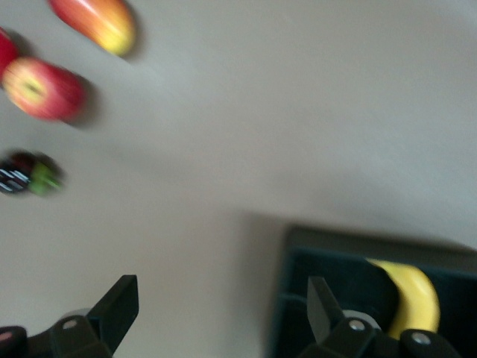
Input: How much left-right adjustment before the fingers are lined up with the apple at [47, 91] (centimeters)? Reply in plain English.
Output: That's 21.6 centimetres to the left.
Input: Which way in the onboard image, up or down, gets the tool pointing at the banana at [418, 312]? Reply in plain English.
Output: Camera frame says down.
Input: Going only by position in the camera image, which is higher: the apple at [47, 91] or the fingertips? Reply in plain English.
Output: The apple at [47, 91] is higher in the camera image.
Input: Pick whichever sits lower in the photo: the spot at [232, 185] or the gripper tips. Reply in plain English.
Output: The gripper tips are lower in the photo.
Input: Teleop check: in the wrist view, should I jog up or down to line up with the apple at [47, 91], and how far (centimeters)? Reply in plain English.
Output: Looks like 15.3 centimetres up.
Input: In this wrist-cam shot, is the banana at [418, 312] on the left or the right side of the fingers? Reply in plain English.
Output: Going by the photo, right.
